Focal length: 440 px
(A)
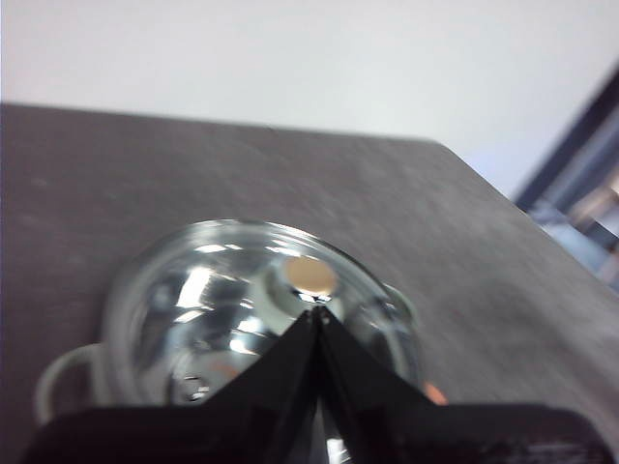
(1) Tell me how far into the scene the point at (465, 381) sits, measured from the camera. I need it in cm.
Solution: roughly 55.9 cm
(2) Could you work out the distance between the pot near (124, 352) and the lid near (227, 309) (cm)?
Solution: roughly 10.7 cm
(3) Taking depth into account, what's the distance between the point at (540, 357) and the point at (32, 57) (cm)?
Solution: roughly 85.3 cm
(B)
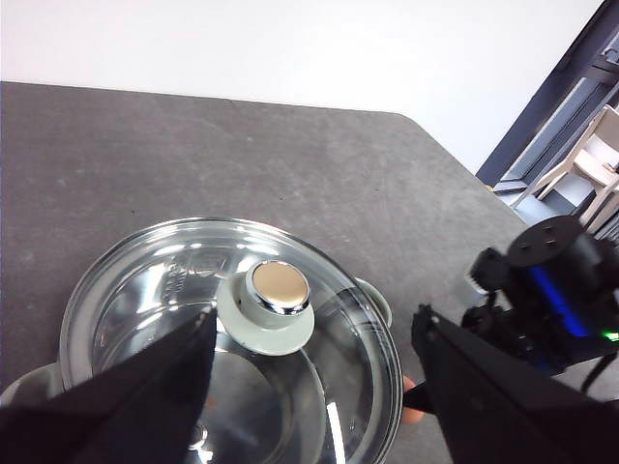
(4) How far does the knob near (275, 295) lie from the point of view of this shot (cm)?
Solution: roughly 27.6 cm
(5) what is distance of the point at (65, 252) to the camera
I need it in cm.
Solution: roughly 46.9 cm
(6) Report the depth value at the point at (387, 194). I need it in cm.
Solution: roughly 84.8 cm
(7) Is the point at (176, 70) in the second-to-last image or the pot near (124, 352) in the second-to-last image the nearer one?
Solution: the pot near (124, 352) in the second-to-last image
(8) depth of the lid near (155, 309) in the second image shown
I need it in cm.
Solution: roughly 33.9 cm
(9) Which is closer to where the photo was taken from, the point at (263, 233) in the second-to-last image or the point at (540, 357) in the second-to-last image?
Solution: the point at (263, 233) in the second-to-last image
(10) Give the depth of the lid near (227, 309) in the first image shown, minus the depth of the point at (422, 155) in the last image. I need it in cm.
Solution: -68.2 cm
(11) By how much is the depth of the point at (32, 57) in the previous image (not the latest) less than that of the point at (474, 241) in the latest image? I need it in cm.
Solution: 21.5 cm
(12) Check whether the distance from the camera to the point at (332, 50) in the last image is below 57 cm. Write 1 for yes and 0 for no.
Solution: 0
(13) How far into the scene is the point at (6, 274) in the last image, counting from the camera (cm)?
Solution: roughly 42.5 cm
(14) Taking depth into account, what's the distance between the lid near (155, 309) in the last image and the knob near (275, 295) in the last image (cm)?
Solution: roughly 11.9 cm
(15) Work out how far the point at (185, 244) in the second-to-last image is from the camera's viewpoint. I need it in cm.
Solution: roughly 35.1 cm
